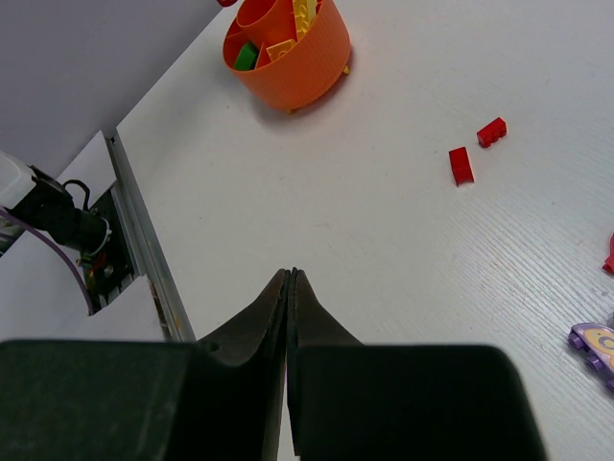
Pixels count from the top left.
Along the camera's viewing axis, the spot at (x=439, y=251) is 34.2 centimeters out.
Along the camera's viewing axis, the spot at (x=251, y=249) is 45.9 centimeters out.
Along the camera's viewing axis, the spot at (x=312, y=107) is 49.8 centimeters out.
